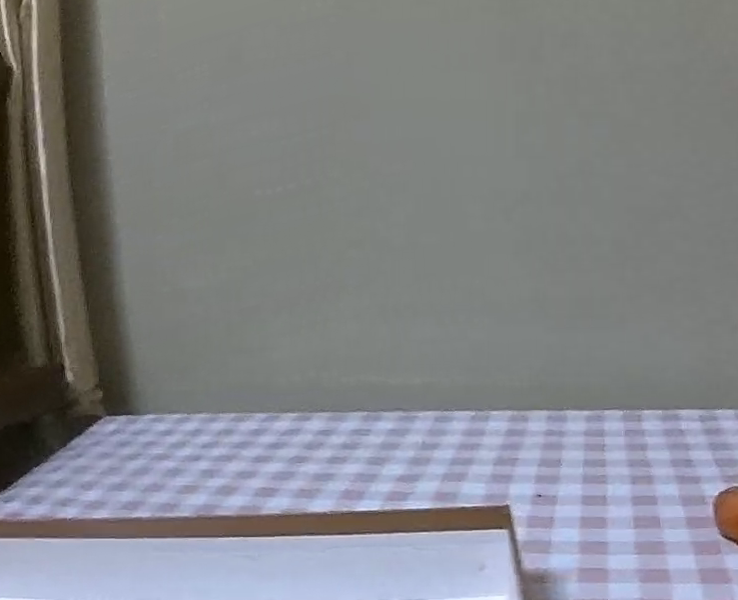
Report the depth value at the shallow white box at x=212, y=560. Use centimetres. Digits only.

32

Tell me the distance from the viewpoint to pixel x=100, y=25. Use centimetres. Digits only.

70

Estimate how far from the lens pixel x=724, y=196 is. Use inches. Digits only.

22

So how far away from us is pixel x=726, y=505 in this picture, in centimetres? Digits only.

34

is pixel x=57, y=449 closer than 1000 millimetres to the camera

yep

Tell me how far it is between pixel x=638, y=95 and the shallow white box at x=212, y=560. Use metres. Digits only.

0.47

